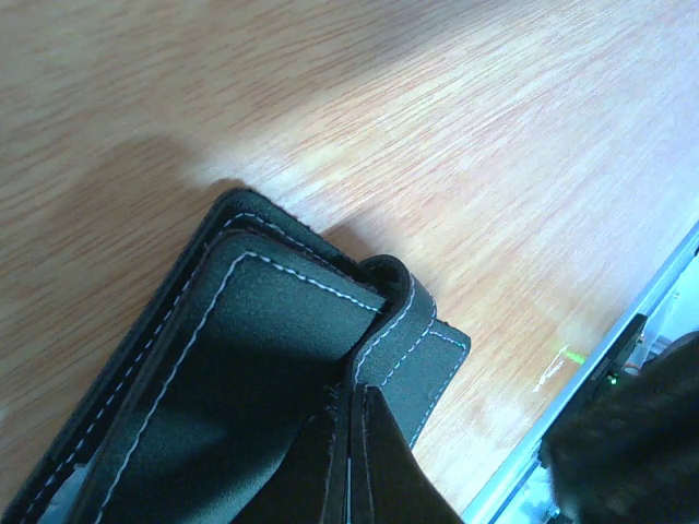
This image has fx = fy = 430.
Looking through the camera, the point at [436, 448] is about 21.5 cm away.
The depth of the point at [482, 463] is 29.4 cm.
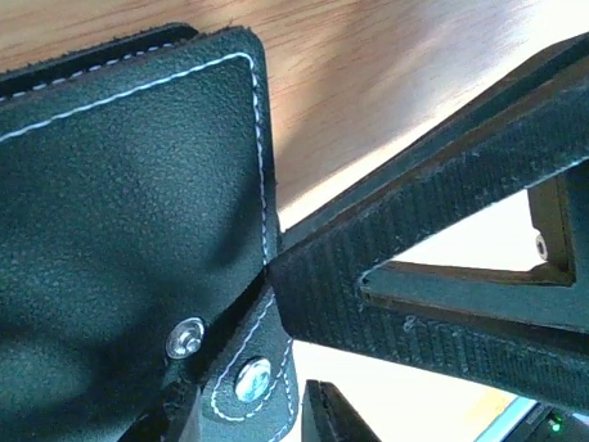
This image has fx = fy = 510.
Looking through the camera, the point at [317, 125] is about 11.9 cm away.
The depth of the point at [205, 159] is 8.1 cm.
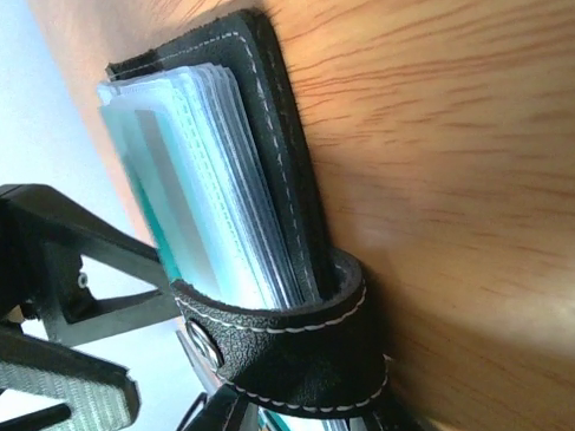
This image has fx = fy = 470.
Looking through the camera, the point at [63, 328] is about 18.8 cm away.
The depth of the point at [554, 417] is 5.0 cm.
